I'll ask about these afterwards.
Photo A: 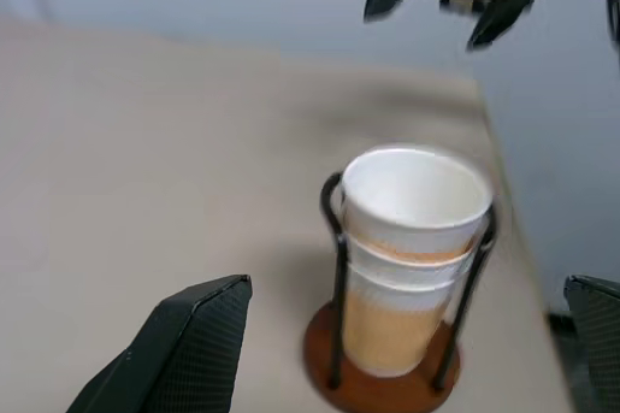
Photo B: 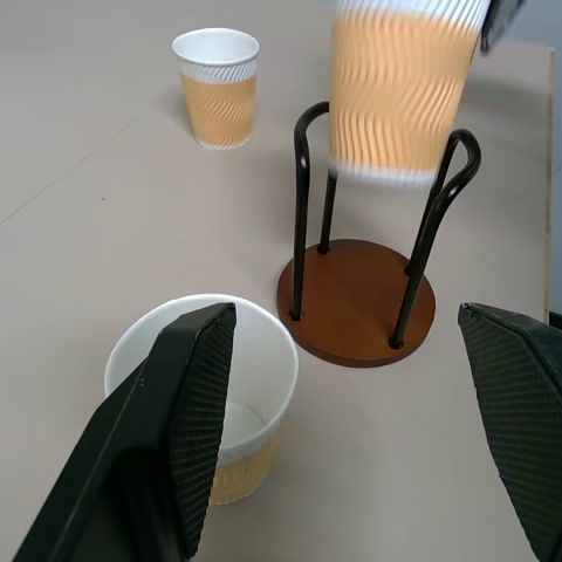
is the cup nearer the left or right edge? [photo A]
Right.
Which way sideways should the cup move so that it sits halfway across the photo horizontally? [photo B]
Right.
